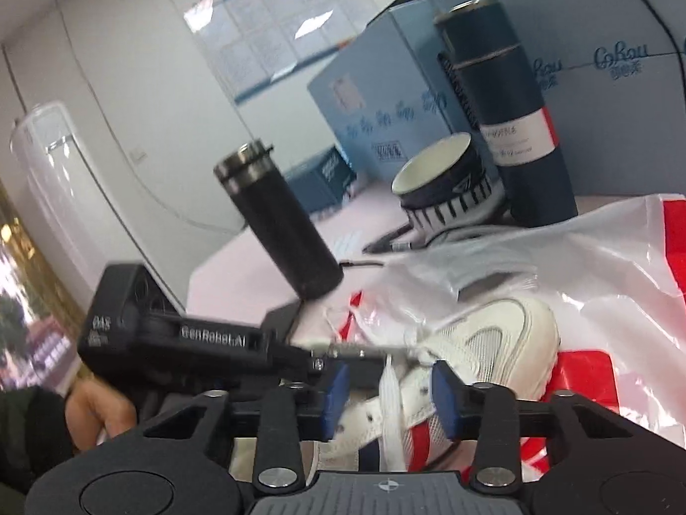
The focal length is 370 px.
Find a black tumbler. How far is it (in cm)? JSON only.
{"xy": [249, 176], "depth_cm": 39.8}
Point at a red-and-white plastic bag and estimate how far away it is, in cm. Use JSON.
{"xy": [655, 344], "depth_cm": 17.7}
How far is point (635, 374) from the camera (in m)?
0.178
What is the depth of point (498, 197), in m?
0.376
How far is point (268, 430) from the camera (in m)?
0.076
